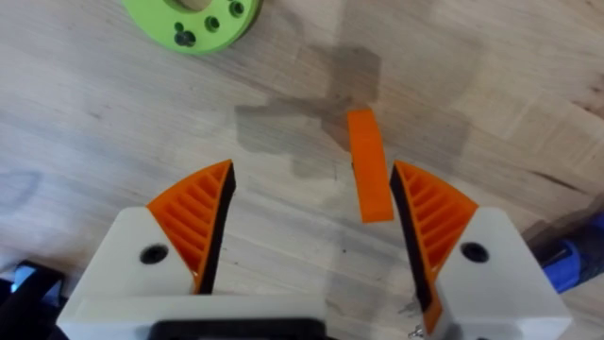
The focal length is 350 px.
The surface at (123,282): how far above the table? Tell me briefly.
Relative to the table, the height of the surface at (123,282) is 20.1 cm.
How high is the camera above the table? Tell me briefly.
The camera is 26.2 cm above the table.
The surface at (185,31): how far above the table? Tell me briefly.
The surface at (185,31) is 2.4 cm above the table.
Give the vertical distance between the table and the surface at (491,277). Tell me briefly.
Measured up from the table, the surface at (491,277) is at 19.7 cm.
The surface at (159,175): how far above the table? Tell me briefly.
Measured up from the table, the surface at (159,175) is at 0.0 cm.
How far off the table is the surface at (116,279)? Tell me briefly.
Relative to the table, the height of the surface at (116,279) is 20.1 cm.
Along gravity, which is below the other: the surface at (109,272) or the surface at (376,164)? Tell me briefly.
Of the surface at (109,272) and the surface at (376,164), the surface at (376,164) is lower.
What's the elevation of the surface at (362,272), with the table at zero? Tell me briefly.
The surface at (362,272) is 0.0 cm above the table.
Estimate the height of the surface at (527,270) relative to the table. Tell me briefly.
Relative to the table, the height of the surface at (527,270) is 19.5 cm.
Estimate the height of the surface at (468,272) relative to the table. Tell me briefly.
The surface at (468,272) is 19.5 cm above the table.
